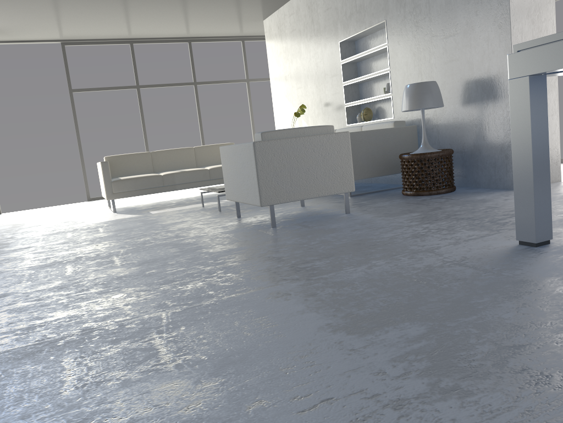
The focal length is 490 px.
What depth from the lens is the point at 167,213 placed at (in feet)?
16.1

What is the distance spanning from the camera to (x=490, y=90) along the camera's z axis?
388 centimetres

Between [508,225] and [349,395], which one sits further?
[508,225]

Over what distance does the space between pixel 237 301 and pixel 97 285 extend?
34.0 inches

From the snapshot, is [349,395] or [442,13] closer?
[349,395]

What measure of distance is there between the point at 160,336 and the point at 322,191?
2.09 metres

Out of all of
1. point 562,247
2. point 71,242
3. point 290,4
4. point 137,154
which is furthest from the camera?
point 290,4

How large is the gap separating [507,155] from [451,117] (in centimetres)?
68

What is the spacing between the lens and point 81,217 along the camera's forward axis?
5455 mm

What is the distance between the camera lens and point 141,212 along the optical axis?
207 inches

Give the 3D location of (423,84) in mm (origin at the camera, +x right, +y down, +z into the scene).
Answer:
(1157, -1036, 3985)

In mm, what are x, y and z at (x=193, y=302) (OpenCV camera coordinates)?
(-338, 347, 1869)

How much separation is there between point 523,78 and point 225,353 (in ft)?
5.30

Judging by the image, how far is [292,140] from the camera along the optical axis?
131 inches

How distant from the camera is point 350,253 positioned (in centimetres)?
235

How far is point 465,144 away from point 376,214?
1.38 m

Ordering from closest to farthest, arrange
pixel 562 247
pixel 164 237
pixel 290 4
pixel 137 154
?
pixel 562 247 < pixel 164 237 < pixel 137 154 < pixel 290 4

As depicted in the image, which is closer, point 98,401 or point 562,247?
point 98,401

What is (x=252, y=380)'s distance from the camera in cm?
119

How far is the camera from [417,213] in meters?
3.23

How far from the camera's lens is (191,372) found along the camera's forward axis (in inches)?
50.0

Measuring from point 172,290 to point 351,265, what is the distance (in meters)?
0.78

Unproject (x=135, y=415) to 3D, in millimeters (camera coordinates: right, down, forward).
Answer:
(-326, 453, 1087)
